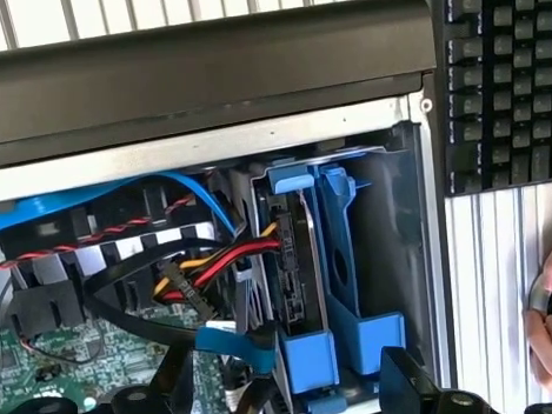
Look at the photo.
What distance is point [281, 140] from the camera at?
0.169 m
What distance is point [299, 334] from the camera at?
0.201 m
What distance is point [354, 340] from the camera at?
0.212 m
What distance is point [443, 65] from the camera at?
0.340 m
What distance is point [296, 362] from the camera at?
0.199 m
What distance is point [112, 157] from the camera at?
0.157 m
